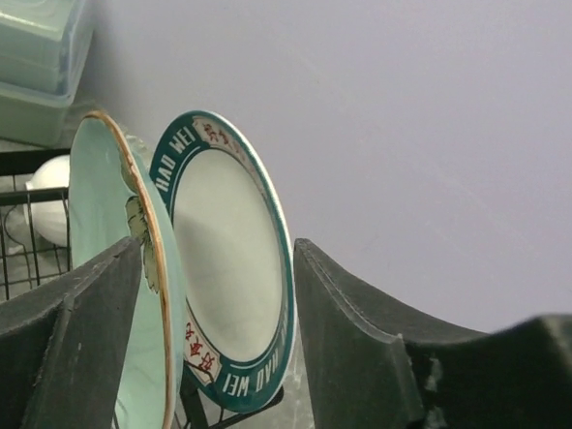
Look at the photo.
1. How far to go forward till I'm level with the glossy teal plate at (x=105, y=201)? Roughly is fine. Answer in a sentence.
Projected onto the approach axis, the distance from the fingertips to the glossy teal plate at (x=105, y=201) comes to 11 centimeters.
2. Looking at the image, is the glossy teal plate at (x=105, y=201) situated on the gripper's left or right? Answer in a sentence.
Measured against the claw, the glossy teal plate at (x=105, y=201) lies left.
